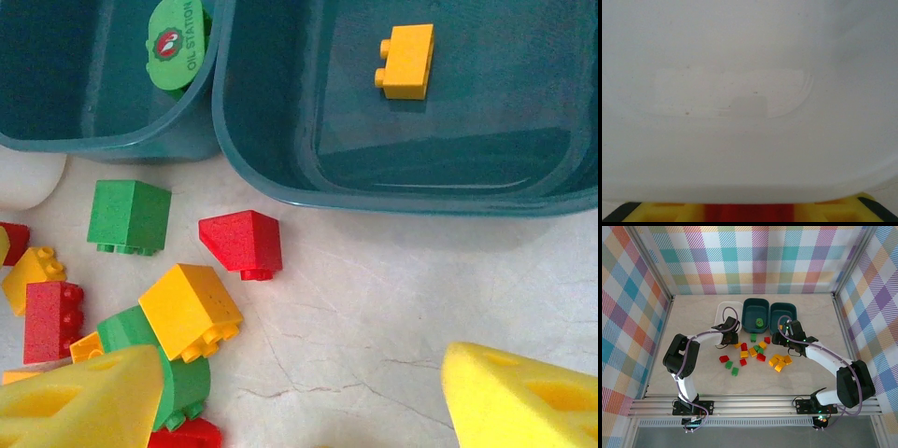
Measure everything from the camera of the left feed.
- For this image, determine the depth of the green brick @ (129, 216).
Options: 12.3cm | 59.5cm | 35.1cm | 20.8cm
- 20.8cm
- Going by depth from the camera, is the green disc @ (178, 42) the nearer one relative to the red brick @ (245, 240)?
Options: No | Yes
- No
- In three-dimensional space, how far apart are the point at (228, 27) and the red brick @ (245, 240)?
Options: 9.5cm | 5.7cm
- 9.5cm
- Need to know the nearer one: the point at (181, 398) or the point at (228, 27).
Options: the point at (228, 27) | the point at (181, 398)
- the point at (228, 27)
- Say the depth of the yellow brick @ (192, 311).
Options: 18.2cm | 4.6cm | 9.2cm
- 18.2cm
